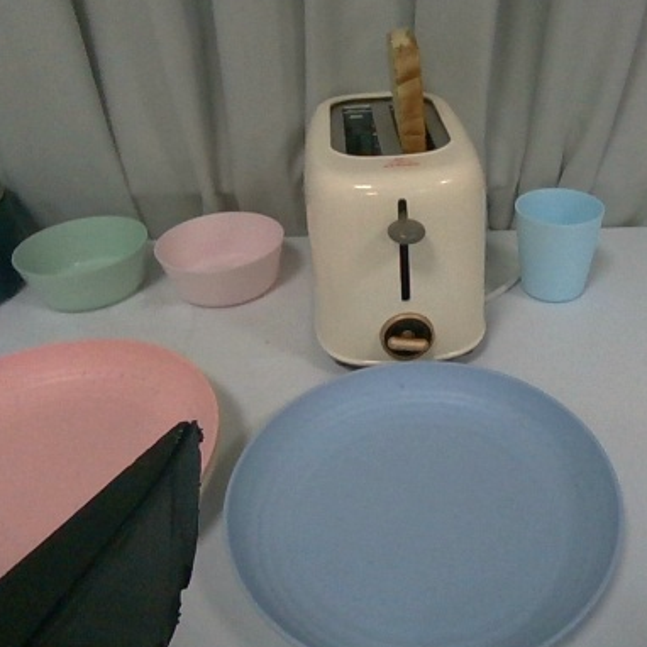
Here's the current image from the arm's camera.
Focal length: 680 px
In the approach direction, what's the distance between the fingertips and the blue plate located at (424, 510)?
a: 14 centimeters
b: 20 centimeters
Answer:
b: 20 centimeters
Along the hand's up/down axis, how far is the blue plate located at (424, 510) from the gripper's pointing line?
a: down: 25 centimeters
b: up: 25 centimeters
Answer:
a: down: 25 centimeters
